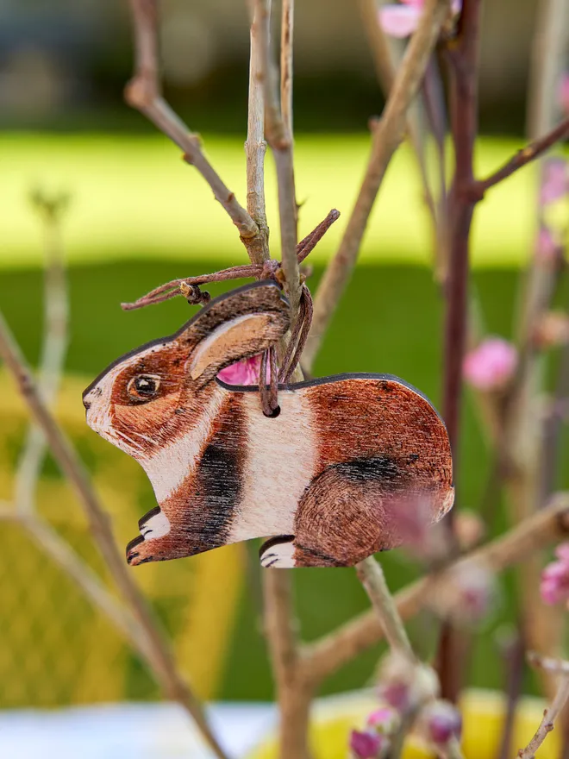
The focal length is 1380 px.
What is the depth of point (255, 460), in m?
0.290
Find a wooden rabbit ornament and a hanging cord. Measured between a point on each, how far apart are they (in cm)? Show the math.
Wooden rabbit ornament: pixel (266, 458), depth ≈ 29.0 cm
Hanging cord: pixel (231, 272), depth ≈ 27.5 cm
Difference across the image ≈ 3.8 cm
Depth difference = 29.0 - 27.5 = 1.5 cm
Total distance = √(difference across the image² + depth difference²) = √(3.8² + 1.5²) = 4.1 cm
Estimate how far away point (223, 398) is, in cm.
28.4
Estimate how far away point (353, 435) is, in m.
0.286
